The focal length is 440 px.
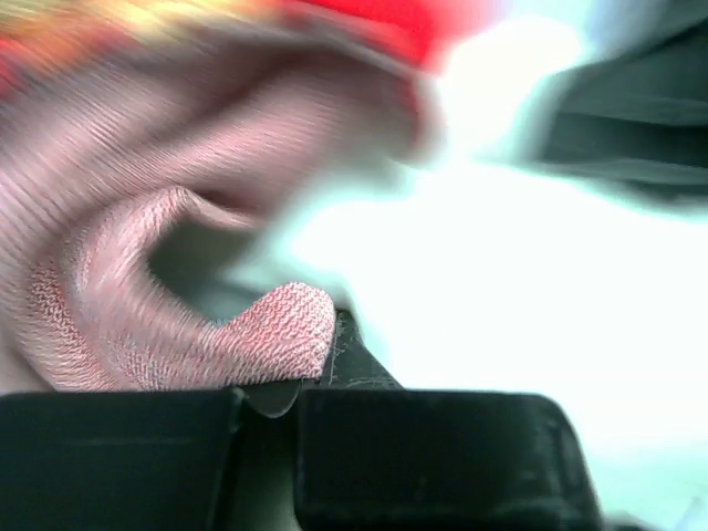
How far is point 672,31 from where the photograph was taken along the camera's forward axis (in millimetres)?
146

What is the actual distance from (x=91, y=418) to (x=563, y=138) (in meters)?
0.159

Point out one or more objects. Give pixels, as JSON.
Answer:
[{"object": "pillowcase", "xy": [122, 277]}]

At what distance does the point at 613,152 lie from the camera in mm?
146

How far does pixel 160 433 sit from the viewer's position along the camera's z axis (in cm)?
3.3

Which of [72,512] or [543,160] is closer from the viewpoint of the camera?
[72,512]

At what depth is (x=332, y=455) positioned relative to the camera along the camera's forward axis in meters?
0.032

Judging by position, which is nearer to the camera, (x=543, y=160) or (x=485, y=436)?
(x=485, y=436)

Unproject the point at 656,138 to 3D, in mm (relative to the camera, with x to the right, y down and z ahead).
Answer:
(105, -44, 144)

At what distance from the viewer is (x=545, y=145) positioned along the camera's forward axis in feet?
0.489

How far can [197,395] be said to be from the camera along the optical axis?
3.5cm

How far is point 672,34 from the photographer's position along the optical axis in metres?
0.146

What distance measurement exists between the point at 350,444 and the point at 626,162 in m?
0.156

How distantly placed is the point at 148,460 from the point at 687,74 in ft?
0.623

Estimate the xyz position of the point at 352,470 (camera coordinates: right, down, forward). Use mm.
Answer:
(0, 14, 31)

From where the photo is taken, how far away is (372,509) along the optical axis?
30 mm
